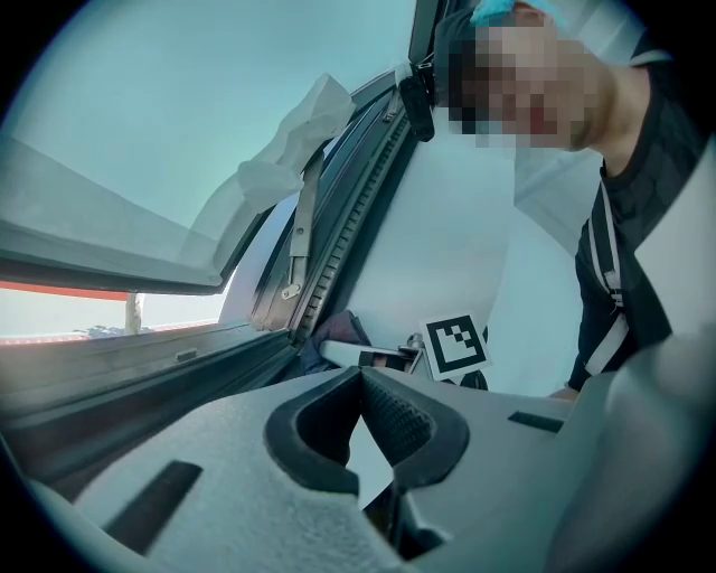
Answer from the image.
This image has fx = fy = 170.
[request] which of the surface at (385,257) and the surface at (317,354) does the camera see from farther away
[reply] The surface at (385,257).
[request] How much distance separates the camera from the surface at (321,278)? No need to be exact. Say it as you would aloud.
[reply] Nine inches.
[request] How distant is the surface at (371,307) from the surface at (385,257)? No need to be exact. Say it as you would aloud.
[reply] Three inches.
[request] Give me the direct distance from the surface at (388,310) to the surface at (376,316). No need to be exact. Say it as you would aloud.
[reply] One inch.
